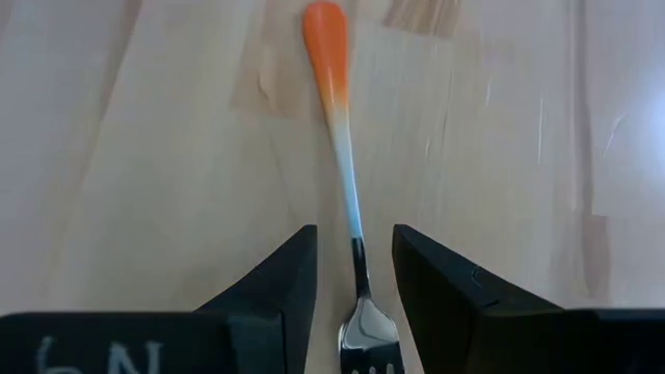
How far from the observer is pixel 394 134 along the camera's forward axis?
0.427ft

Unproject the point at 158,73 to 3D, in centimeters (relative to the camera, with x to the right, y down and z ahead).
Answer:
(-6.5, -4.3, 12.8)

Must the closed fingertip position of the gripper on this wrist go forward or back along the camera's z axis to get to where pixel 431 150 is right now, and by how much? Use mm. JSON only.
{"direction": "forward", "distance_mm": 21}

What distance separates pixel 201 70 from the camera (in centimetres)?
12.9

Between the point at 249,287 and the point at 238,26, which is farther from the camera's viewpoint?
the point at 238,26

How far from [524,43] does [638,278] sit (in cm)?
10.3

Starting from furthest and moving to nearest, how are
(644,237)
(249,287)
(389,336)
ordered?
(644,237) > (389,336) > (249,287)

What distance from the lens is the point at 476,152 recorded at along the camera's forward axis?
0.13m

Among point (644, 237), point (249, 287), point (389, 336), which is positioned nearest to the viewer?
point (249, 287)

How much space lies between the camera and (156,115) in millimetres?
124

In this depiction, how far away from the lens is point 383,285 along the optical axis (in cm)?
11.8

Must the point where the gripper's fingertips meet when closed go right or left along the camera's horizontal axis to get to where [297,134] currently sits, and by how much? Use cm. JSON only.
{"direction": "left", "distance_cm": 2.3}

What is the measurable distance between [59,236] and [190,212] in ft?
0.14

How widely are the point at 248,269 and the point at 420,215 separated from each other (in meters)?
0.06

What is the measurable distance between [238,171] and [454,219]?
3.20 inches

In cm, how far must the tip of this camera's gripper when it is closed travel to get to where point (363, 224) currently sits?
1.3

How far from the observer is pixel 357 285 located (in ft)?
0.37

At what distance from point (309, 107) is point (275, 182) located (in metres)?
0.03

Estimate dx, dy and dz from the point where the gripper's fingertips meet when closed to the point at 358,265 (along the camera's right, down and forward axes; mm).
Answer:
(-1, 8, 6)

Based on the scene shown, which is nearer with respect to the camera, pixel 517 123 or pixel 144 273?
pixel 144 273

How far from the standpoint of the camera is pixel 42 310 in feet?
0.35

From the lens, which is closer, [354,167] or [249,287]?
[249,287]

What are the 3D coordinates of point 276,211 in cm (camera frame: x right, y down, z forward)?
(-1.9, 0.9, 12.0)

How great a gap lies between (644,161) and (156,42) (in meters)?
0.20

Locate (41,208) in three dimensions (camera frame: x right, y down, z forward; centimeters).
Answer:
(-9.9, 0.7, 11.4)

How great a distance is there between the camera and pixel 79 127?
121 mm

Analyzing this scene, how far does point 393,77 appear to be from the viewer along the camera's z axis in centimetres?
13.5
